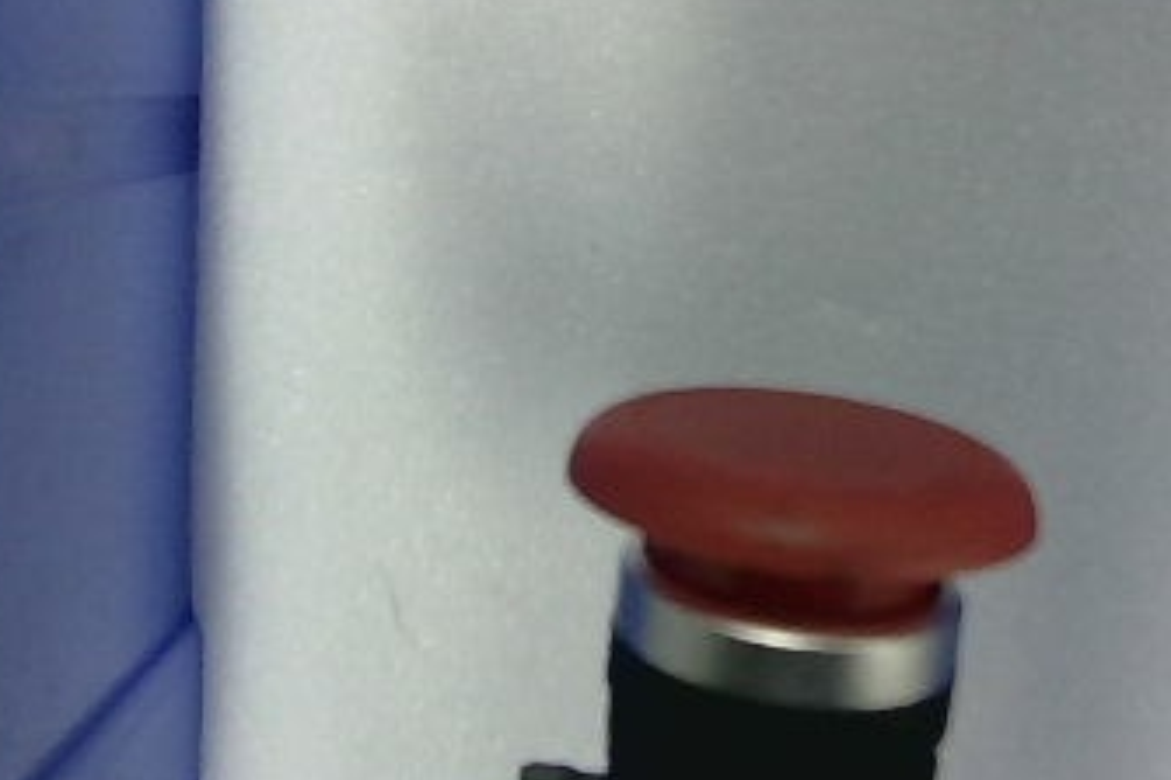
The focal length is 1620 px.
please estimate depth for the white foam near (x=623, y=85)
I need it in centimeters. around 24.5 centimeters
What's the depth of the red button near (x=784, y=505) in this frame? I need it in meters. around 0.135 meters
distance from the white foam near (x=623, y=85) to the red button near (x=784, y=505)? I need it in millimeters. around 122 millimeters
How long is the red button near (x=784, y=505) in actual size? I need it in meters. around 0.041 meters
